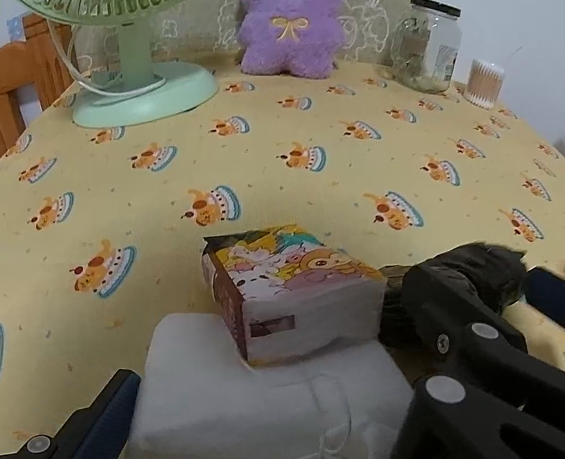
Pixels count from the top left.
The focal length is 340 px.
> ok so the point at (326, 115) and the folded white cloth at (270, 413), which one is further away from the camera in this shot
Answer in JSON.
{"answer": "point at (326, 115)"}
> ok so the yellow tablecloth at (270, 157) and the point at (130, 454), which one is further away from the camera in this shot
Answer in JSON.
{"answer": "yellow tablecloth at (270, 157)"}
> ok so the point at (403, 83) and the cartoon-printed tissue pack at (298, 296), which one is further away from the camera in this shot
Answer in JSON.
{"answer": "point at (403, 83)"}
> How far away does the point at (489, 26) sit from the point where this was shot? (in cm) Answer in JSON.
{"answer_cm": 45.5}
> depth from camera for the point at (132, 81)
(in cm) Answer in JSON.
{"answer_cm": 32.5}
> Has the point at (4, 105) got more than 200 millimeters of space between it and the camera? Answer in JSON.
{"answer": true}
